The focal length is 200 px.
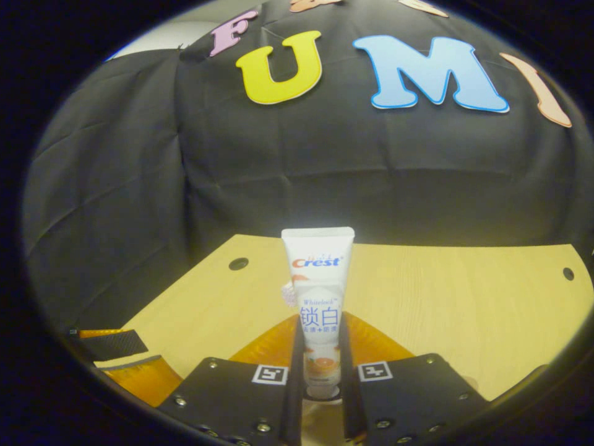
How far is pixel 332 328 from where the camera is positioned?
0.373 ft

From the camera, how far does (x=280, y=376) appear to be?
0.196ft

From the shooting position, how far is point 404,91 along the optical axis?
1.159ft

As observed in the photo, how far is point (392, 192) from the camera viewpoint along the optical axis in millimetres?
481

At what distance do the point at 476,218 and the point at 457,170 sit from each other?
6.01 inches

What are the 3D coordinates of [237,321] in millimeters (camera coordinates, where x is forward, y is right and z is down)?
(291, -105, 188)

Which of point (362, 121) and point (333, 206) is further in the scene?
point (333, 206)

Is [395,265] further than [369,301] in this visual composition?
Yes

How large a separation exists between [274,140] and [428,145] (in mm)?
466

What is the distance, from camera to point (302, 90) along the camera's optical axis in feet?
1.619

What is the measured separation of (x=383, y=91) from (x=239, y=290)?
2.116 ft

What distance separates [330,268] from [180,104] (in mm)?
1124

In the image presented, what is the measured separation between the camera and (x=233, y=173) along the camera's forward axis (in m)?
0.742

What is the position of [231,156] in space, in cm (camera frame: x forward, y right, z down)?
(72.1, -26.5, -29.6)

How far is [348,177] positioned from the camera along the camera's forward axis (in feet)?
1.749

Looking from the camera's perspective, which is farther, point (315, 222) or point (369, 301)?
point (315, 222)

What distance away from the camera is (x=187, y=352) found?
0.742 ft

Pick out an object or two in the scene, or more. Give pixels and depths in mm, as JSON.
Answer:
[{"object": "toothpaste", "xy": [317, 291], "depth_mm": 106}, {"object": "desktop", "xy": [466, 310], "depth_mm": 205}]
